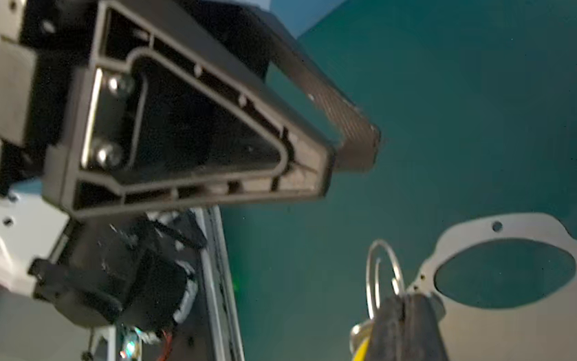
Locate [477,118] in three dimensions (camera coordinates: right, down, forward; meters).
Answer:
(0.191, -0.055, 0.444)

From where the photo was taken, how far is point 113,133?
0.508 feet

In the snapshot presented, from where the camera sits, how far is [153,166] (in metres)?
0.16

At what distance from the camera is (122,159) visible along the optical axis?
0.16 metres

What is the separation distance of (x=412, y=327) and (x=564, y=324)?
305mm

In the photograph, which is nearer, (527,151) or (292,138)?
(292,138)

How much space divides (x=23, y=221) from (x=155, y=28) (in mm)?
346

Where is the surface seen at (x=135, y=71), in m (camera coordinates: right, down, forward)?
(-0.044, -0.031, 0.147)

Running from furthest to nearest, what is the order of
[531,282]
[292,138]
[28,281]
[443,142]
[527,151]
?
[443,142] > [28,281] > [527,151] > [531,282] > [292,138]

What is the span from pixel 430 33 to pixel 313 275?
0.964 ft

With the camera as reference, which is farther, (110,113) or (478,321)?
(478,321)

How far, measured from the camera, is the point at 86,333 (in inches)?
24.74

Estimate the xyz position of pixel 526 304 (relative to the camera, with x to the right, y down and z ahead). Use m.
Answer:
(0.179, 0.088, 0.349)

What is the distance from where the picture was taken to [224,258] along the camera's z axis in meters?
0.56

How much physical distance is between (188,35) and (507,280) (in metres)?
0.32

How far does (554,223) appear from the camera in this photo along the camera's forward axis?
0.36 meters

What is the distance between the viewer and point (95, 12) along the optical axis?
15.4 centimetres

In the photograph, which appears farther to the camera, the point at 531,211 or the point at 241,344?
the point at 241,344

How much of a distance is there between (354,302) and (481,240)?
12.4cm

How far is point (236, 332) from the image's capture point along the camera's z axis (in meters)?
0.51

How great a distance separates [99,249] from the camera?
464mm

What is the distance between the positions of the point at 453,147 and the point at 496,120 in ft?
0.16

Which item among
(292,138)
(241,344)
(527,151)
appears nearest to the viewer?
(292,138)
